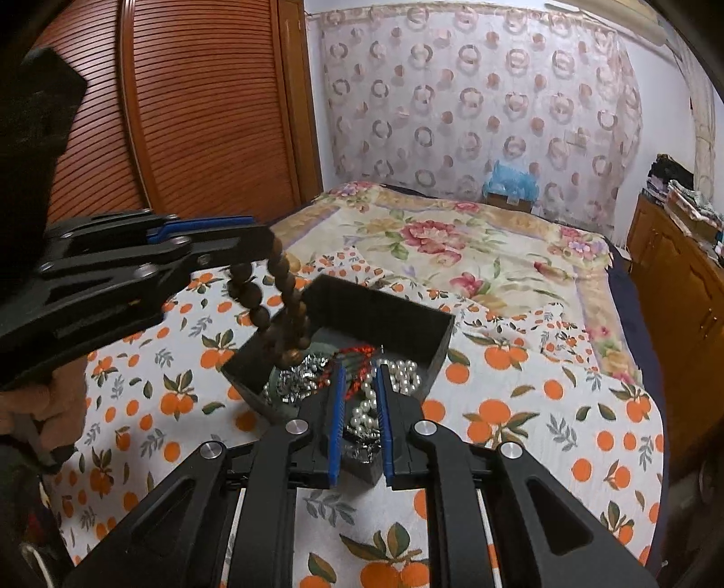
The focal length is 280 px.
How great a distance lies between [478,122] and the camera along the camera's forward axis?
56.62 inches

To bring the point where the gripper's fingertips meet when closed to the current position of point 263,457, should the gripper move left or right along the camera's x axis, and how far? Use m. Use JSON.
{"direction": "left", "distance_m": 0.027}

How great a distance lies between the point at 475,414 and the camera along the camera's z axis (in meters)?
0.197

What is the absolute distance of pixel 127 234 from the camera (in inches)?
3.98

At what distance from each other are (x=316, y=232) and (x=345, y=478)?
37.09 inches

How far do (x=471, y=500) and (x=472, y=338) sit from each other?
0.218 metres

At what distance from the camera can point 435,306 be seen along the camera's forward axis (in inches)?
26.50

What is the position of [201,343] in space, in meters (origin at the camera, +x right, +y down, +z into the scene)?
(-0.181, 0.044, 0.278)

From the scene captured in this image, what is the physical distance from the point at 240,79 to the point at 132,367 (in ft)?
3.598

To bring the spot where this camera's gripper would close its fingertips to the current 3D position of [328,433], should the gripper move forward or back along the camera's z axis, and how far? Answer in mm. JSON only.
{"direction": "back", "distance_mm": 50}

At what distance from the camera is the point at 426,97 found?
147.1cm

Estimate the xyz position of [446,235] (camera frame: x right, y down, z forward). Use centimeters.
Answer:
(32.8, -26.7, 101.3)

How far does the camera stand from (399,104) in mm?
1581

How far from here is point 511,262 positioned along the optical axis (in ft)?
2.777

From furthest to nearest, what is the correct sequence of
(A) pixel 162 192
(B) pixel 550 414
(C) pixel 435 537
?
(A) pixel 162 192, (B) pixel 550 414, (C) pixel 435 537

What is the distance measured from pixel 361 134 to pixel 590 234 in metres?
1.709

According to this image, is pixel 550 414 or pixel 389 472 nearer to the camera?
pixel 389 472

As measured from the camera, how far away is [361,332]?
0.852 feet

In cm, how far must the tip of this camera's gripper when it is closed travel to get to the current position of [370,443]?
8.6

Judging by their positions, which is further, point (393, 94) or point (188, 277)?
point (393, 94)

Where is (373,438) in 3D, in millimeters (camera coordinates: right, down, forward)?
(9, 95, 183)

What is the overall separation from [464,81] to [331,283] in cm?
190.0

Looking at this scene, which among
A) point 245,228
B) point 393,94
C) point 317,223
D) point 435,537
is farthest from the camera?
point 393,94

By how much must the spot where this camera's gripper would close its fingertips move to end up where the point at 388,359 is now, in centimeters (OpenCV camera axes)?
(2.4, 1.2, 11.5)

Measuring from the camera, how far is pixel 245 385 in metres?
0.205

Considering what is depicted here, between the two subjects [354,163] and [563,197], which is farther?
[354,163]

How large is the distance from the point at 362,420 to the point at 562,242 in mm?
1184
